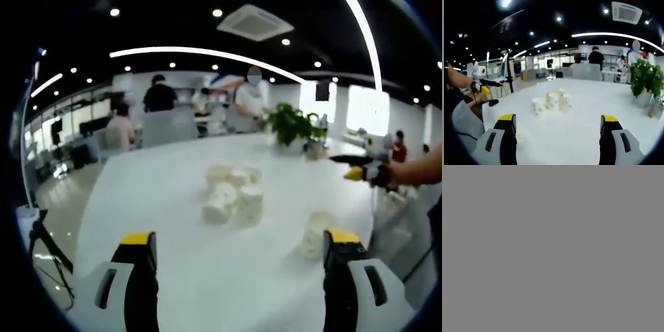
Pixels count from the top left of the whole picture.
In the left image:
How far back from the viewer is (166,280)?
0.582 feet

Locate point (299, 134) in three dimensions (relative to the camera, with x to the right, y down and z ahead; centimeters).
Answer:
(36.3, -20.3, 77.3)

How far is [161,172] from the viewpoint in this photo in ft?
1.824

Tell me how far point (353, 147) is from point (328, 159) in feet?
3.189

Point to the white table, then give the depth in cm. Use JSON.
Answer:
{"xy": [158, 207], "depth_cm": 35.6}

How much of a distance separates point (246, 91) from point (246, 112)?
263 mm

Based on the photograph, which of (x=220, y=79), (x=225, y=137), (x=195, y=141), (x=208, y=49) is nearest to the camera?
(x=195, y=141)

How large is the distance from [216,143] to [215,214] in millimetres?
745

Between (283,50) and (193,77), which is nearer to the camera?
(283,50)

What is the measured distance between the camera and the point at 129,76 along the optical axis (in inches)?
118.22

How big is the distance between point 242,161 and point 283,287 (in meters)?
0.583

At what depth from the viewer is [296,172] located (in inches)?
23.57

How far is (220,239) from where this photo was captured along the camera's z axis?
0.923 feet

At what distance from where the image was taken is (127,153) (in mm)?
797

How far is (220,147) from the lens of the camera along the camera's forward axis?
93.1 cm

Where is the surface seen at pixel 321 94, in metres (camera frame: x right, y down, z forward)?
(1.273, -1.125, 1.714)

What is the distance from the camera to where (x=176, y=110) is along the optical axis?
1.021 m
